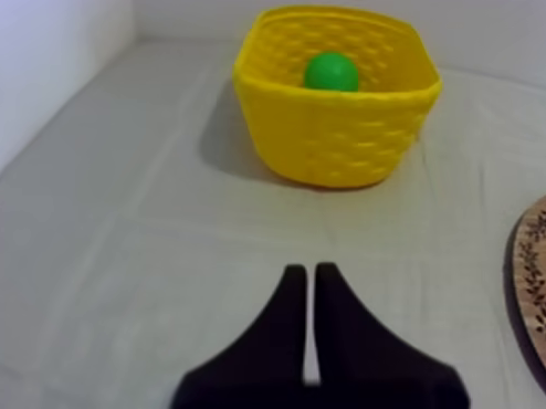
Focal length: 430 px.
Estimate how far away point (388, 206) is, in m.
0.427
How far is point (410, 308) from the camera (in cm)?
33.4
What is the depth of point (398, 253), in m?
0.380
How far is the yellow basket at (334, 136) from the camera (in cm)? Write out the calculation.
Real size: about 17.3 cm
Edge pixels: (235, 80), (427, 112)
Apparent size = sqrt((427 - 235)^2 + (112 - 80)^2) = 195 px
Depth = focal length * real size / apparent size = 430 * 17.3 / 195 = 38.1 cm
